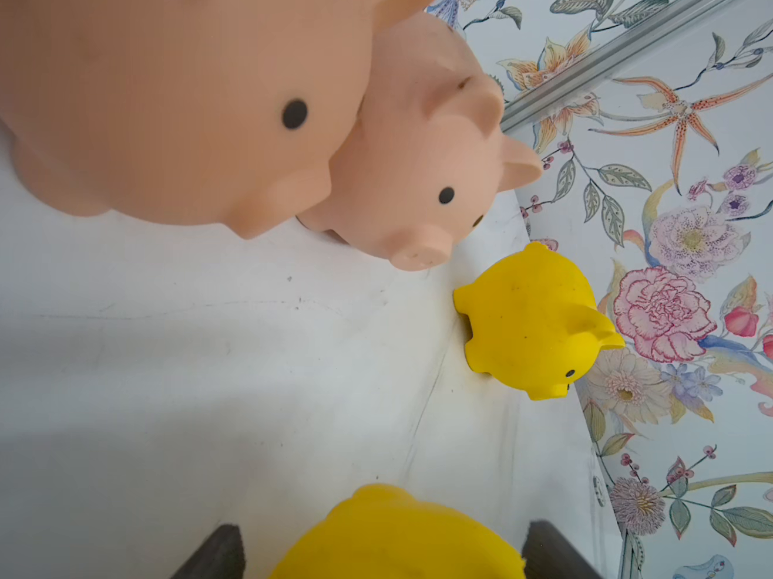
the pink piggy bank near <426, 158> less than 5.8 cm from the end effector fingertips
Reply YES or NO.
NO
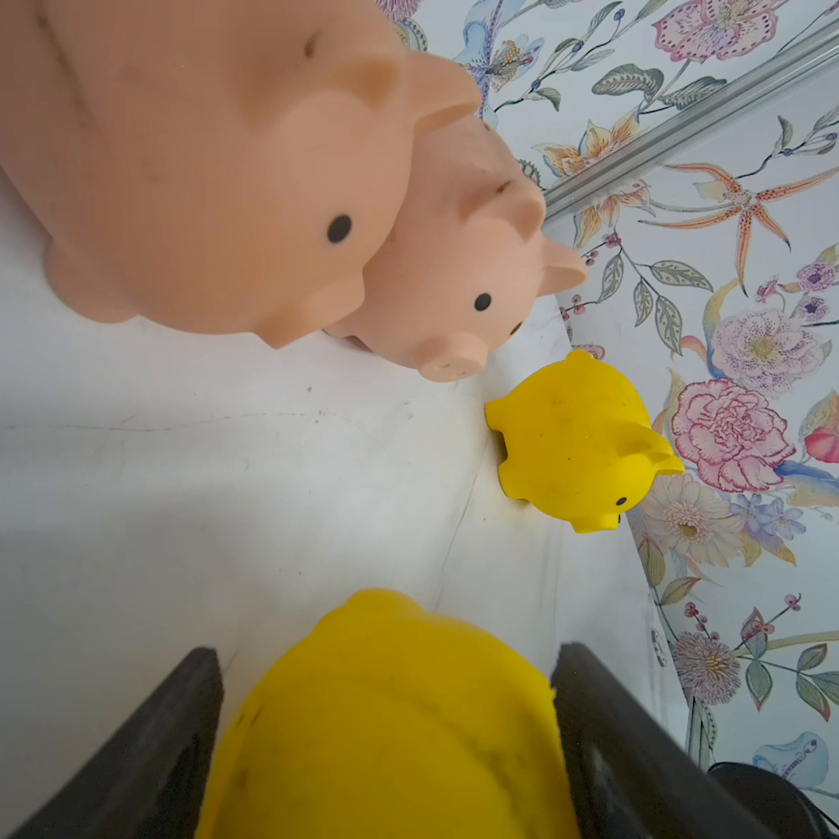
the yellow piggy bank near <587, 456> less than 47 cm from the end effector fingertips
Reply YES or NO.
YES
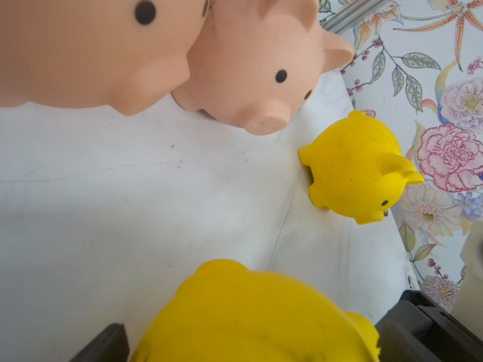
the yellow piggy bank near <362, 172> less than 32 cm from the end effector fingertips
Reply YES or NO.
YES
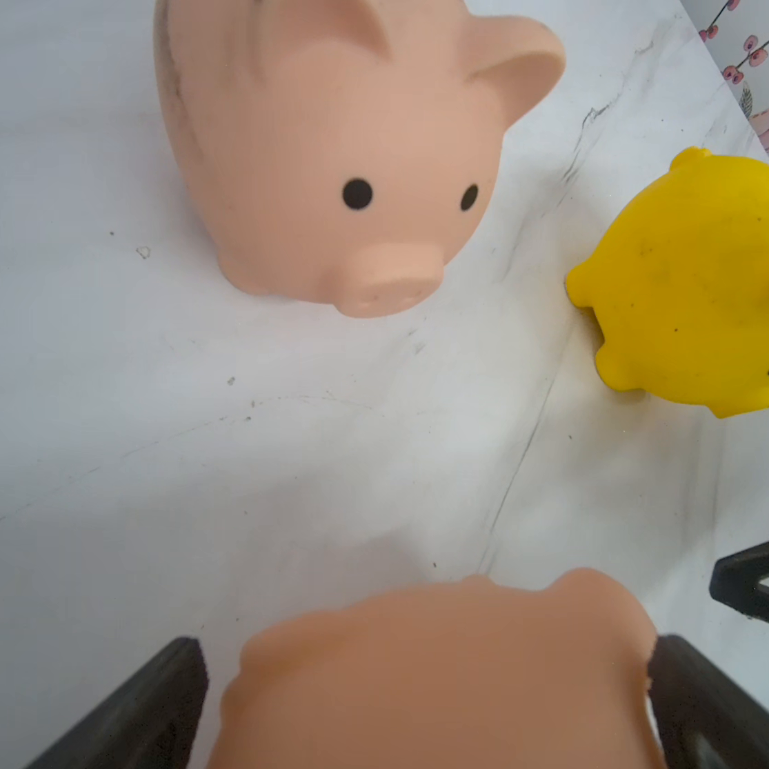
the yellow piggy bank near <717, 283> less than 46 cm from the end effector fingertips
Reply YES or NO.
YES
